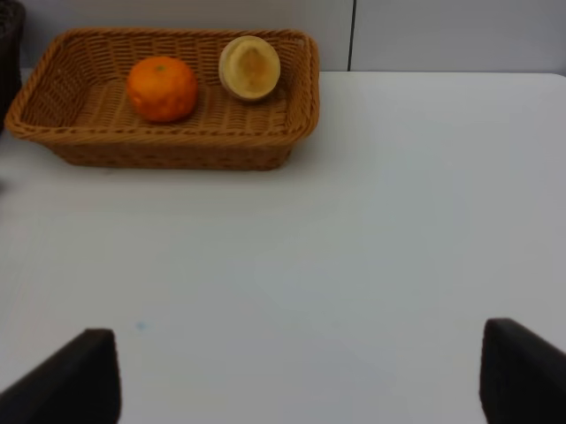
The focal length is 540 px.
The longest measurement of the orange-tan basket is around 31.6 cm.
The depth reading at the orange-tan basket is 56.2 cm.
